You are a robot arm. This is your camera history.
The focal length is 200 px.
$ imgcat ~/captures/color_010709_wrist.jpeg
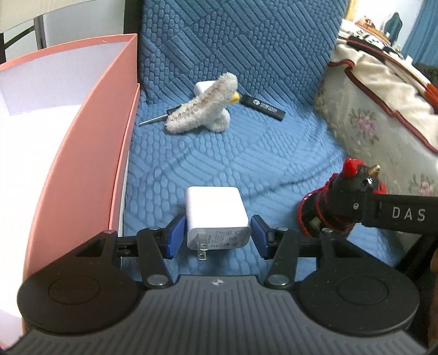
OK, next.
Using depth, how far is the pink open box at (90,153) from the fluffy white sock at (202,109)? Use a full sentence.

The pink open box at (90,153) and the fluffy white sock at (202,109) sit about 17.1 cm from each other.

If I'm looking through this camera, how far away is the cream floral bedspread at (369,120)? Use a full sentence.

In camera coordinates, the cream floral bedspread at (369,120) has a depth of 27.6 cm.

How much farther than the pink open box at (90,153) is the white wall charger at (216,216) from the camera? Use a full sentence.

In this image, the white wall charger at (216,216) is behind the pink open box at (90,153) by roughly 3.1 cm.

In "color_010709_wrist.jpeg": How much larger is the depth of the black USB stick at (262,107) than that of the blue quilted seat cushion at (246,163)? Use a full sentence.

The black USB stick at (262,107) is farther from the camera than the blue quilted seat cushion at (246,163) by 8.4 cm.

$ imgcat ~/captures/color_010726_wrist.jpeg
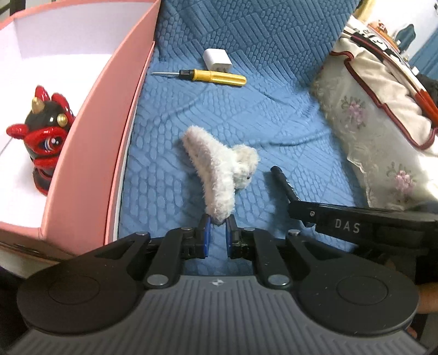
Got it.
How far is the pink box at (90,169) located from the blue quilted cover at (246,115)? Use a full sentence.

As the crow flies, the pink box at (90,169) to the blue quilted cover at (246,115) is 24.5 cm.

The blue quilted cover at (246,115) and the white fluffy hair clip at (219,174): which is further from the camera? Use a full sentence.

Of the pair the blue quilted cover at (246,115) and the white fluffy hair clip at (219,174), the one farther out is the blue quilted cover.

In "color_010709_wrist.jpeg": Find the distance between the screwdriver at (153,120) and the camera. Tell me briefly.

The screwdriver at (153,120) sits 27.9 cm from the camera.

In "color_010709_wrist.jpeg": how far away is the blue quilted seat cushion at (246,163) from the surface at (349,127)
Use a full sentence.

The surface at (349,127) and the blue quilted seat cushion at (246,163) are 22.3 cm apart.

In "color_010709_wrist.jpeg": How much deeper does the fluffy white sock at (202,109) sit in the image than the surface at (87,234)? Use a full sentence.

From the camera, the fluffy white sock at (202,109) is more distant than the surface at (87,234) by 15.9 cm.

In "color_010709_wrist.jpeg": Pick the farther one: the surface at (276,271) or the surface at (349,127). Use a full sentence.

Of the surface at (276,271) and the surface at (349,127), the camera is farther from the surface at (349,127).

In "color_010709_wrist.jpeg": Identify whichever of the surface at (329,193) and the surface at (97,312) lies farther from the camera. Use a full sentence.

Comparing how far the surface at (329,193) and the surface at (97,312) are from the camera, the farther is the surface at (329,193).

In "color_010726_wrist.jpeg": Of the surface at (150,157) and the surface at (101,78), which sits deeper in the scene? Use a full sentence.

Between the surface at (150,157) and the surface at (101,78), the one lying at greater depth is the surface at (150,157).

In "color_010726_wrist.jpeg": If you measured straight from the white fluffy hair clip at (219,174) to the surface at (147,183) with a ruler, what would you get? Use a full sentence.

Taking depth into account, the white fluffy hair clip at (219,174) and the surface at (147,183) are 7.6 cm apart.

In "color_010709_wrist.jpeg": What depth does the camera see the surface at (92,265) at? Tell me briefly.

The depth of the surface at (92,265) is 6.0 cm.

